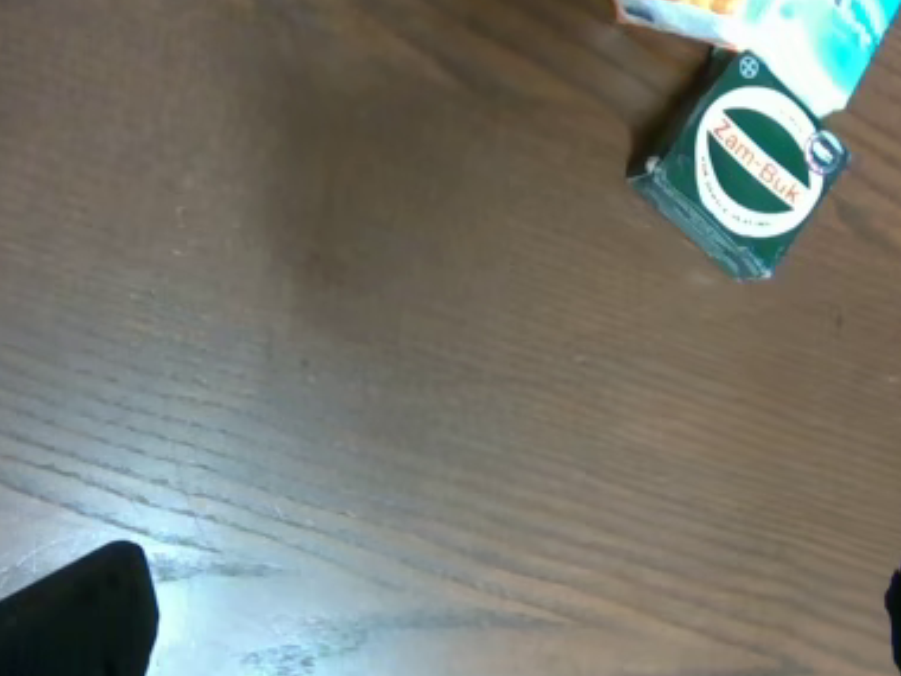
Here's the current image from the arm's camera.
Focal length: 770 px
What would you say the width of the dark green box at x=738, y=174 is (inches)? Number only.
2.4
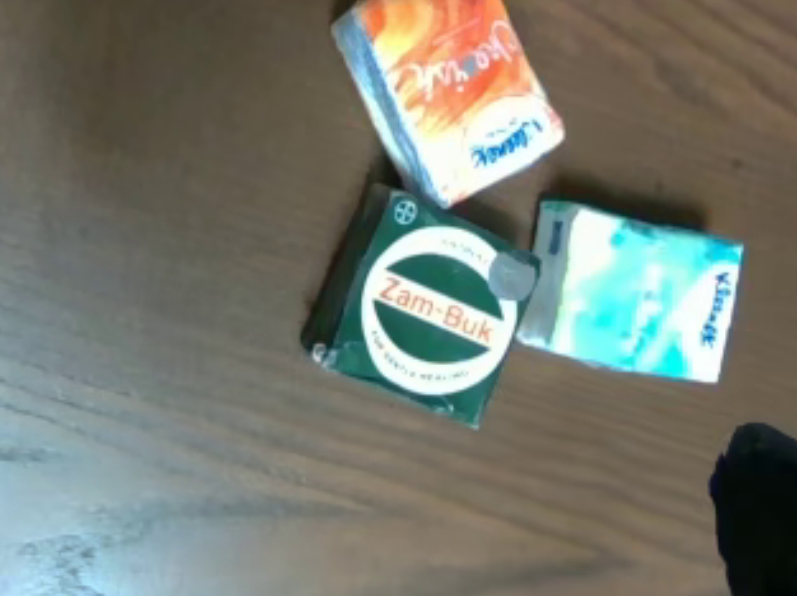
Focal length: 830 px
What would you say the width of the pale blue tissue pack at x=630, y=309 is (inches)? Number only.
2.0
